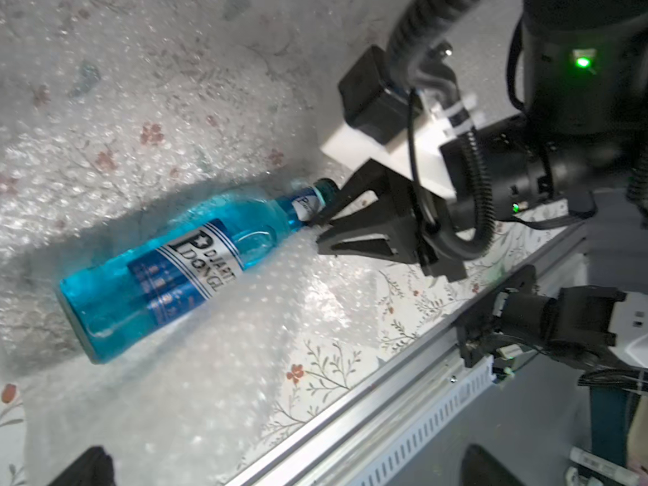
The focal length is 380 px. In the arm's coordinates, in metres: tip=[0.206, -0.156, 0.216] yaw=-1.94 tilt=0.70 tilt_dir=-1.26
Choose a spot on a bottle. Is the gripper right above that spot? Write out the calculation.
Bottle: at (124, 297)
Going straight down, the gripper lands at: (145, 334)
Gap right in the image ≈ -0.011 m
Gap up in the image ≈ 0.021 m
Image right, in the arm's axes = (cos(yaw), sin(yaw)) = (cos(-1.94), sin(-1.94)) = (-0.361, -0.933)
Image up, in the arm's axes = (-sin(yaw), cos(yaw)) = (0.933, -0.361)
Move = gap right × image right + gap up × image up = -0.011 × (-0.361, -0.933) + 0.021 × (0.933, -0.361) = (0.024, 0.003) m
Target = tip + move = (0.206, -0.156) + (0.024, 0.003) = (0.230, -0.153) m
Distance to move = √(0.024² + 0.003²) = 0.024 m
Lined up (within 0.02 m)? 0.024 ≥ 0.02, so no
